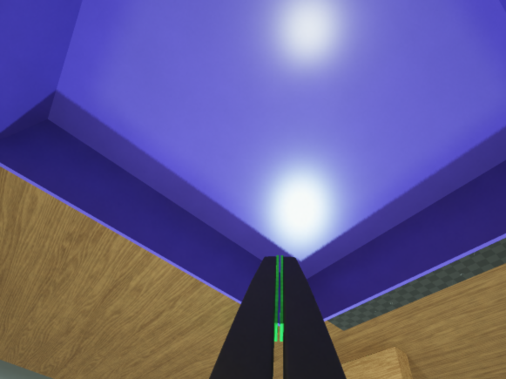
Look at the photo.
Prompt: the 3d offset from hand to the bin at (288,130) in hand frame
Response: 0.6 centimeters to the right, 3.7 centimeters up and 12.7 centimeters forward in the gripper frame.

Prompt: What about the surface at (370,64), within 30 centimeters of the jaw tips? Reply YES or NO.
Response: YES

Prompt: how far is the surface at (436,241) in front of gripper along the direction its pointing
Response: Looks like 8.6 centimeters.

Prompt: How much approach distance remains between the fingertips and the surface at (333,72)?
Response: 11.6 centimeters ahead.

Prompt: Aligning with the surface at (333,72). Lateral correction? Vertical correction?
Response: Move 3.7 centimeters to the right and 8.0 centimeters up.

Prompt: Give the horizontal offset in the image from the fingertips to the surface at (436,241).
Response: Close to 12.9 centimeters to the right.

